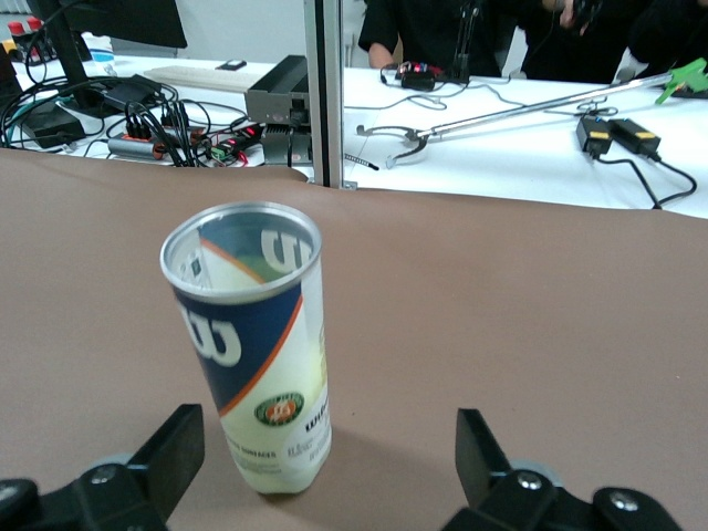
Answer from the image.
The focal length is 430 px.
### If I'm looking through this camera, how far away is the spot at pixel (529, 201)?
64.2 cm

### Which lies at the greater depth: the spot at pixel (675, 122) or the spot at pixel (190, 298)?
The spot at pixel (675, 122)

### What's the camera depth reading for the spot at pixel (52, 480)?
32.1 cm

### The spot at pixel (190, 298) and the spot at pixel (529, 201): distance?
57.7 cm

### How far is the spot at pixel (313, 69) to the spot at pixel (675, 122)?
83.4 cm

